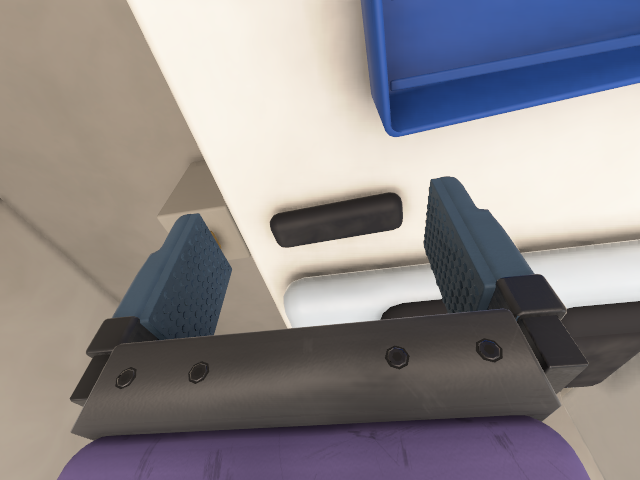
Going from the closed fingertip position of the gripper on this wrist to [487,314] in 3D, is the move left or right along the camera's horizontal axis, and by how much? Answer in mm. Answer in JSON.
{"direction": "right", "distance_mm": 37}

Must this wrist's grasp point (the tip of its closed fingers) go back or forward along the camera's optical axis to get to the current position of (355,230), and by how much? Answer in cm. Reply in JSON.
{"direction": "forward", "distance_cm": 21.4}

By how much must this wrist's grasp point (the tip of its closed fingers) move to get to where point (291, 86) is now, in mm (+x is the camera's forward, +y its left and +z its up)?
(131, 25, 134)

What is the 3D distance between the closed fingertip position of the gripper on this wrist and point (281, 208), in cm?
23.3

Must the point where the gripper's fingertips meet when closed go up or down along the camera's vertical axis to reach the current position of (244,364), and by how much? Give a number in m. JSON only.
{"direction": "down", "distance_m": 0.032}

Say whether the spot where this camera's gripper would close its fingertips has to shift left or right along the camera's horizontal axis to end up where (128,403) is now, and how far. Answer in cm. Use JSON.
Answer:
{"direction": "left", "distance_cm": 4.0}

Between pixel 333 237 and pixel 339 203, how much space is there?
4.3 cm

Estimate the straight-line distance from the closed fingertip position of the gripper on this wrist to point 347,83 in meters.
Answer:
0.189

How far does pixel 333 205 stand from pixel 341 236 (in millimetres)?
41

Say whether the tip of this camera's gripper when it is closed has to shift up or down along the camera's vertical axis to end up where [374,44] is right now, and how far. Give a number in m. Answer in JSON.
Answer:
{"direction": "up", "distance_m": 0.119}

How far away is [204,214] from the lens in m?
0.924

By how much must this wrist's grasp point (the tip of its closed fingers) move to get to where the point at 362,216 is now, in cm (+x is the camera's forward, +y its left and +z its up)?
(19.9, -4.9, 2.2)

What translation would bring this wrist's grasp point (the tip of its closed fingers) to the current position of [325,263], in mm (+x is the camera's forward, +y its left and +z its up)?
(296, -9, -39)

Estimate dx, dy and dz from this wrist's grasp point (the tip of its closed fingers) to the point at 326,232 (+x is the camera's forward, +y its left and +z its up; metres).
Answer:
(0.216, -0.009, 0.004)

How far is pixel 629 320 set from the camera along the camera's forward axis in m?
0.369

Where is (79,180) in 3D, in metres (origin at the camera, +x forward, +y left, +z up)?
(1.252, 1.034, 0.256)

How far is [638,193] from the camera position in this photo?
343 millimetres

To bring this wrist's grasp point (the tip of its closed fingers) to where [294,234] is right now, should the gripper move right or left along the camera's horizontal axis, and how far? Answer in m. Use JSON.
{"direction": "left", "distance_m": 0.029}

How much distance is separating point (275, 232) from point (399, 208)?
14.7 cm

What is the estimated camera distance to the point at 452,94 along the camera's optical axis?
232mm
